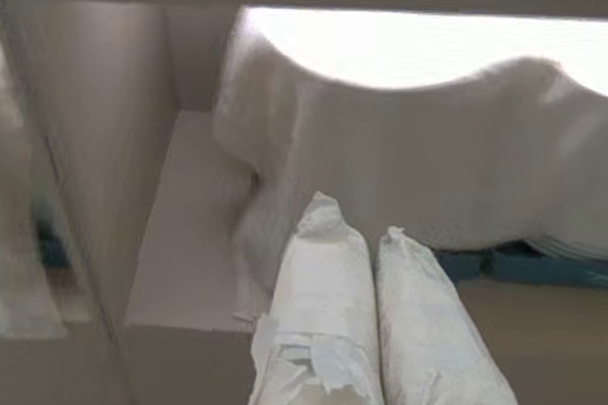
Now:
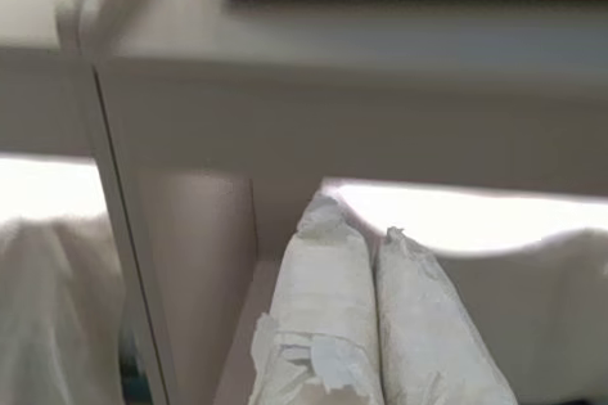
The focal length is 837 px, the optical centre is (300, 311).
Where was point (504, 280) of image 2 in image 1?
[437, 116]
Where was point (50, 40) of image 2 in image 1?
out of view
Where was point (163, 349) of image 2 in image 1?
[76, 207]
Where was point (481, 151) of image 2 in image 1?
out of view
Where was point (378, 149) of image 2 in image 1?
out of view
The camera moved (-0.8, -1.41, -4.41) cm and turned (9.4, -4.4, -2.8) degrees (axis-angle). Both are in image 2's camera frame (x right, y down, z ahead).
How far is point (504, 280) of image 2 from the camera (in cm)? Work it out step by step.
Match in image 1: (437, 116)
Lens distortion: small
With the camera's turn undone = (437, 116) rotated by (-9.4, 4.4, 2.8) degrees = (506, 263)
Parallax in y = 263 − 280 = -17 px
Pixels from centre = 263 − 311 = -48 px
Depth = (focal length × move down − pixels from centre × move ahead) ÷ parallax = (837 × (-1.41) − (-48) × (-4.41)) ÷ (-17) = (-1180.17 − 211.68) ÷ (-17) = -1391.85 ÷ (-17) = 81.9 cm
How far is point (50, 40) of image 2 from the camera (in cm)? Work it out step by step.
Match in image 1: out of view, so can't triangulate
Depth by eye ≈ 58.6 cm
